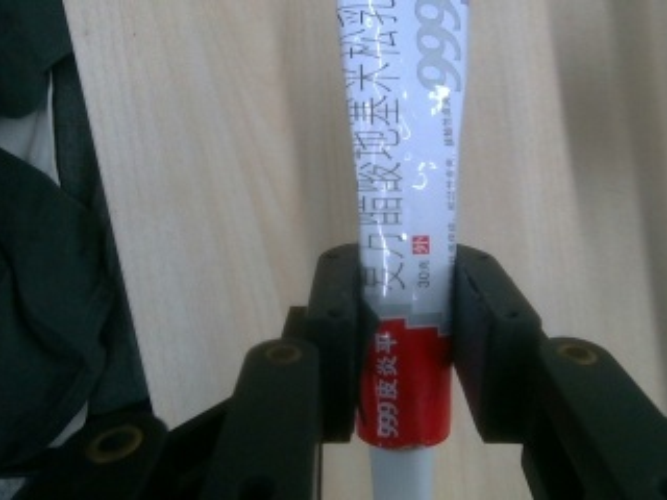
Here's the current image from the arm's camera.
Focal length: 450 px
<question>How far is the white tube at column 409, row 157 from me, looking through this camera? Report lengths in centimeters.</question>
<answer>~7.5 centimetres</answer>
<question>Say the depth of the point at column 199, row 426. Report lengths in centimeters.</question>
<answer>~6.7 centimetres</answer>
<question>For this image, determine the depth of the point at column 142, row 138. Report lengths in centimeters.</question>
<answer>~15.5 centimetres</answer>
<question>Give the depth of the point at column 165, row 151 relative to the camera. Report lengths in centimeters.</question>
<answer>~15.5 centimetres</answer>
<question>How much distance separates the camera from the point at column 203, row 348? Report lengths in centimeters.</question>
<answer>~16.3 centimetres</answer>
